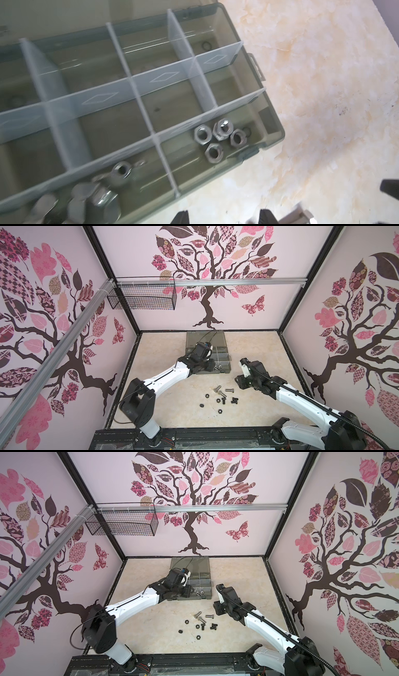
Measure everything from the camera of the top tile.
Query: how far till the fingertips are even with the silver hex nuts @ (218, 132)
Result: The axial distance from the jaws to the silver hex nuts @ (218, 132) is 136 mm.
